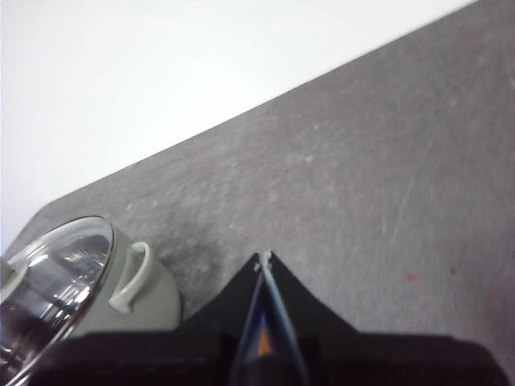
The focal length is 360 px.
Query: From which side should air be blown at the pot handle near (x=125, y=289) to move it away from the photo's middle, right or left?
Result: right
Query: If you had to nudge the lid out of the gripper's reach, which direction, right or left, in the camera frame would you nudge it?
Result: left
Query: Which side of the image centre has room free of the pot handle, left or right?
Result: right
